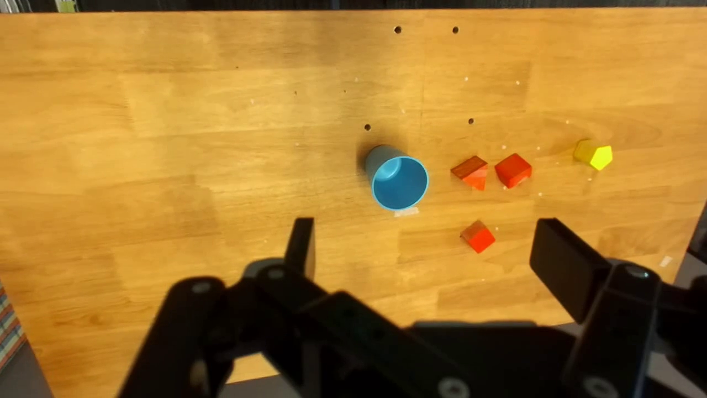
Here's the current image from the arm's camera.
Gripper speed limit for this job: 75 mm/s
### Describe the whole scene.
The camera looks down at a light wooden table with a few small dark holes in it. A blue cup stands near the middle, with three red blocks to its right and a yellow block farther right. The black gripper fills much of the bottom of the view.

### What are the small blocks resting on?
The wooden tabletop

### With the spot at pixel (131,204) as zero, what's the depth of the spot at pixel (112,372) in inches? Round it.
4 inches

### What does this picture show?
A wooden tabletop seen from a gripper's camera, with a blue cup, three red blocks and a yellow block on it.

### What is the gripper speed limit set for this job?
75 mm/s

